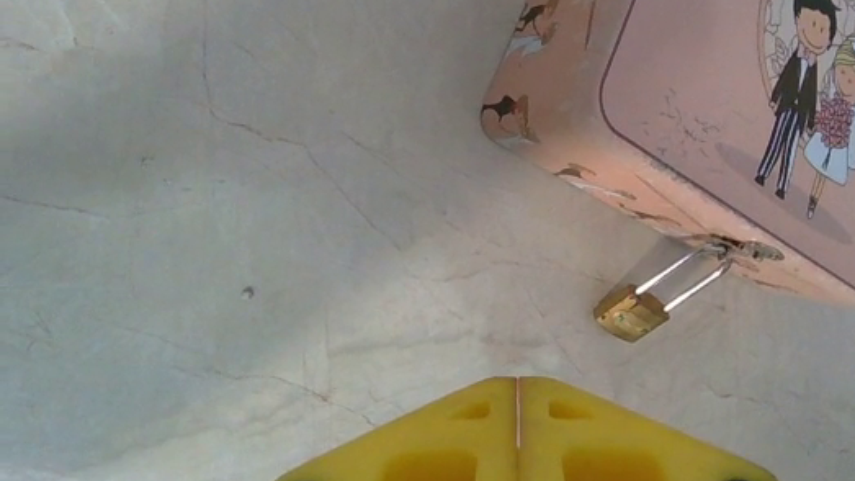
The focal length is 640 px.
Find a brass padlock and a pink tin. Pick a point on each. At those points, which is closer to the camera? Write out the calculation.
Brass padlock: at (630, 311), depth ≈ 31.9 cm
Pink tin: at (739, 62), depth ≈ 26.1 cm
Compare the depths: 26.1 < 31.9
Closer: pink tin
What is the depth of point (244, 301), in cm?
24.4
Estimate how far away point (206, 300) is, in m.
0.24
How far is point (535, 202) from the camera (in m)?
0.31
